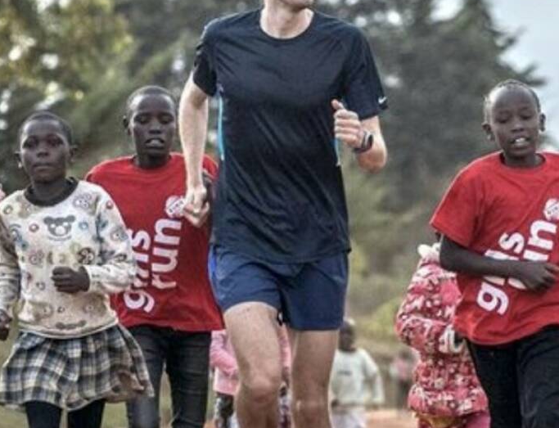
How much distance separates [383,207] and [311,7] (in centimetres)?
6514

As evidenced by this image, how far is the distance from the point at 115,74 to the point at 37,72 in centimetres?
454

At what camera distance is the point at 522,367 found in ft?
33.3

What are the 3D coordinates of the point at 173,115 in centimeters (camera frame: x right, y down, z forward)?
(-50, -47, 1103)

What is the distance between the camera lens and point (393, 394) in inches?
2089

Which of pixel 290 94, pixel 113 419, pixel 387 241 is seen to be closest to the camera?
pixel 290 94

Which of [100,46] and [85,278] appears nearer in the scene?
[85,278]

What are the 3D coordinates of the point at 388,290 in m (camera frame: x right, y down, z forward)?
(3.00, 2.10, 63.19)

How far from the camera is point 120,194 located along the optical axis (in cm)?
1104

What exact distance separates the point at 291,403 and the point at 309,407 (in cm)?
23

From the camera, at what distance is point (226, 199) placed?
32.2 ft

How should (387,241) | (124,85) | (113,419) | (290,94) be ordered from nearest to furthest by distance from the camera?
(290,94), (113,419), (124,85), (387,241)

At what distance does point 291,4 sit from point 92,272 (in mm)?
1468

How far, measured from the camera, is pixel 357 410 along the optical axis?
22.1 metres

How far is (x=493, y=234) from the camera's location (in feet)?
33.5

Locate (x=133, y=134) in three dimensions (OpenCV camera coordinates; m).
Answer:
(-0.70, -0.38, 11.09)

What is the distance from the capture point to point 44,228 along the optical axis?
34.0 feet

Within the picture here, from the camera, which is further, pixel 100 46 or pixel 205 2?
pixel 205 2

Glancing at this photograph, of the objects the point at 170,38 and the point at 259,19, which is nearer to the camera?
the point at 259,19

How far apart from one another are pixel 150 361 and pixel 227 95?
151 centimetres

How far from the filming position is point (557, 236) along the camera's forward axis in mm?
10182

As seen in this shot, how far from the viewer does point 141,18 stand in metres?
75.8

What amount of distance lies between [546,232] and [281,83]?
4.58 ft
